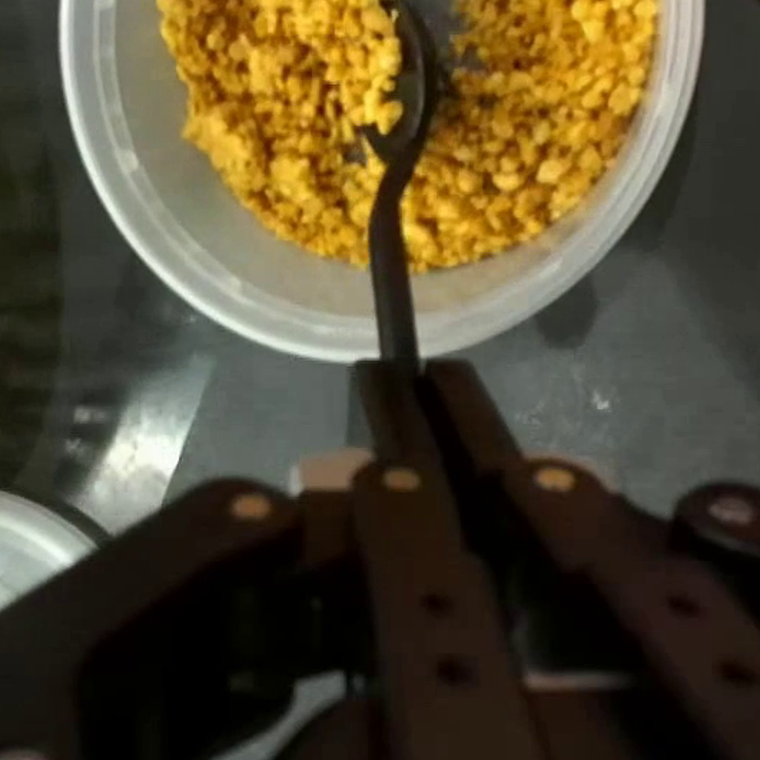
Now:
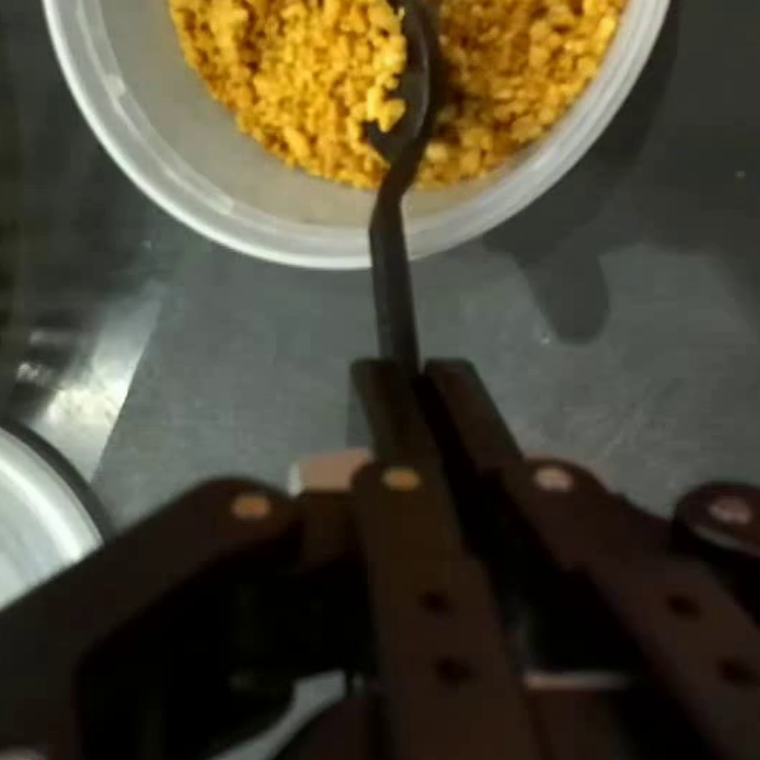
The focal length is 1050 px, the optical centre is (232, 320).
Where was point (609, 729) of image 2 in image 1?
on the gripper
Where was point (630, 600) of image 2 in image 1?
on the gripper
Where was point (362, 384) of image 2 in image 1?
on the gripper
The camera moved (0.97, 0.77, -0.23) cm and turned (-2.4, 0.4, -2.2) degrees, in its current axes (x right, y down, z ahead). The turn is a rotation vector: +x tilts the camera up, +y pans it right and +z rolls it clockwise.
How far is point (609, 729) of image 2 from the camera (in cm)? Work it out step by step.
Same point in image 1: it moves with the camera, so can't triangulate
Estimated depth ≈ 8.9 cm
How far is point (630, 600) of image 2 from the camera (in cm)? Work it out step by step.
Same point in image 1: it moves with the camera, so can't triangulate
Estimated depth ≈ 9.6 cm
